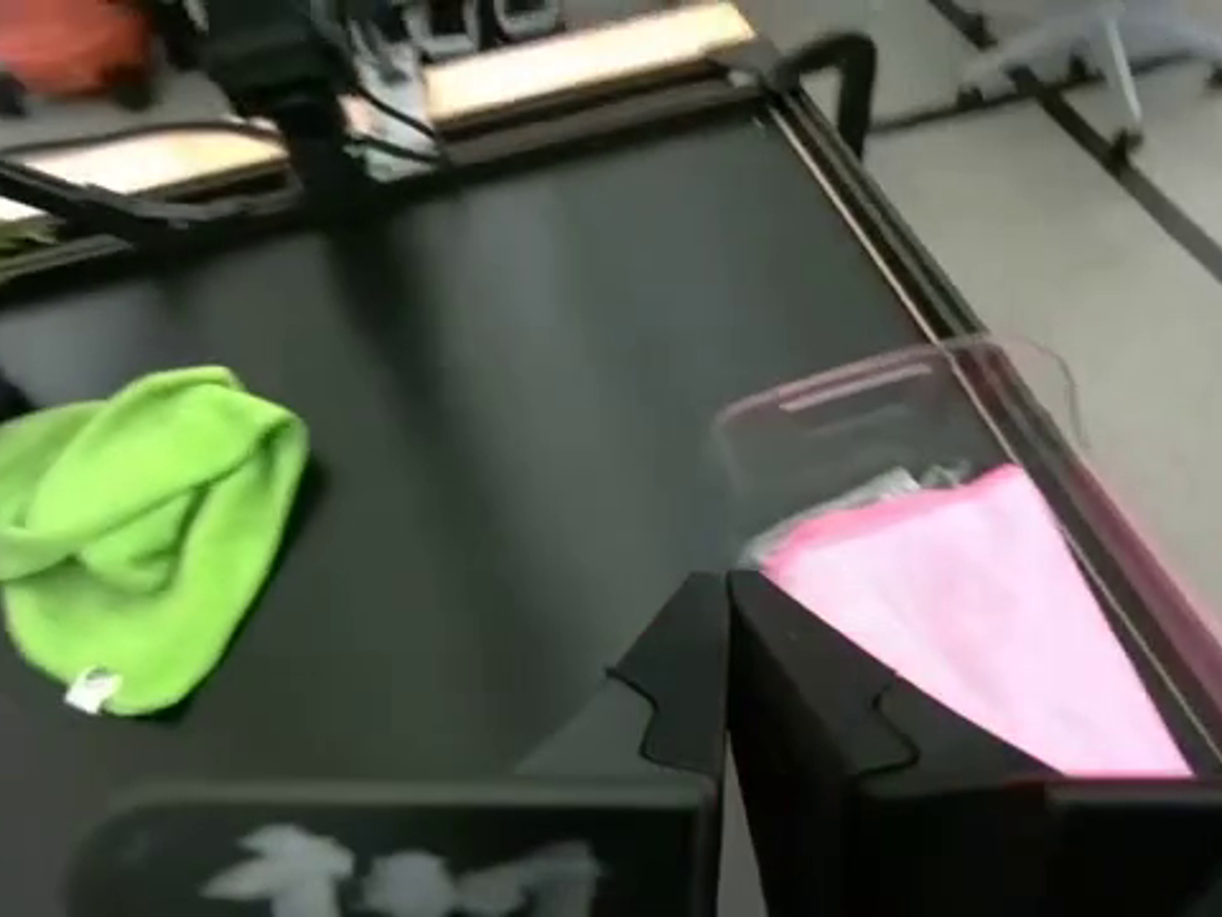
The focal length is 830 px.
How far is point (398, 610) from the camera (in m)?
0.441
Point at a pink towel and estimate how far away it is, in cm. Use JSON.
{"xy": [933, 571], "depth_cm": 35.7}
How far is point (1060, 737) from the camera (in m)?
0.313
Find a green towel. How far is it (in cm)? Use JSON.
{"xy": [123, 495], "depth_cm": 45.6}
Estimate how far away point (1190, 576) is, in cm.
128.6
